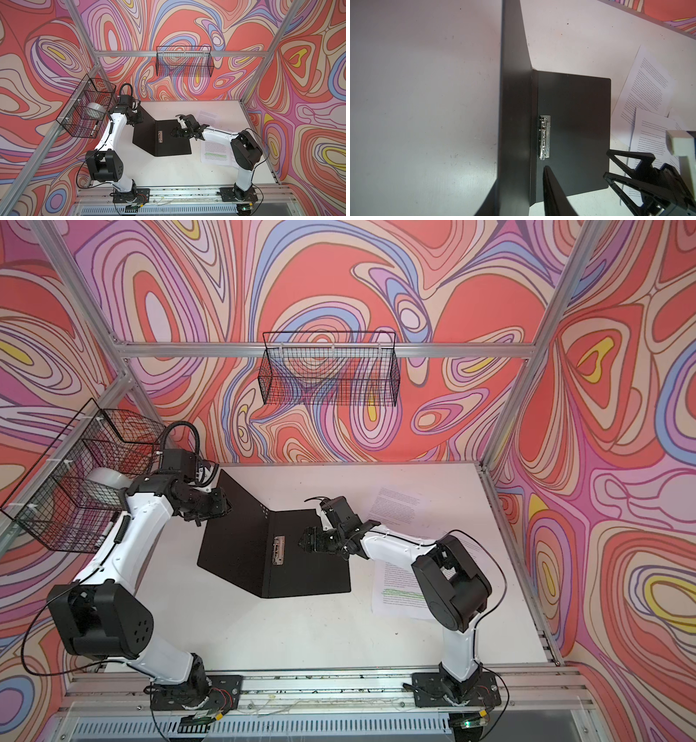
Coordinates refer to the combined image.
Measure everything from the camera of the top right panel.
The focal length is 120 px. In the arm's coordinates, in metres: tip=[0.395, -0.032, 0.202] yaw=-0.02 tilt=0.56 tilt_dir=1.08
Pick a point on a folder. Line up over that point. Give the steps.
Folder: at (575, 131)
Where the gripper would land: (499, 133)
Error right in the picture ≈ 0.200 m
Error up in the picture ≈ -0.004 m
Picture right, in the arm's axes = (cos(yaw), sin(yaw)) = (cos(-0.02), sin(-0.02)) = (1.000, -0.020)
Picture up, in the arm's axes = (-sin(yaw), cos(yaw)) = (0.020, 1.000)
Move = error right * picture right + error up * picture up = 0.200 * (1.000, -0.020) + (-0.004) * (0.020, 1.000) = (0.200, -0.008) m
Target = tip + move = (0.395, -0.032) + (0.200, -0.008) = (0.595, -0.040) m
Length of the move = sqrt(0.200^2 + (-0.008)^2) = 0.200 m
Lined up before the move (within 0.02 m)? 0.200 >= 0.02, so no
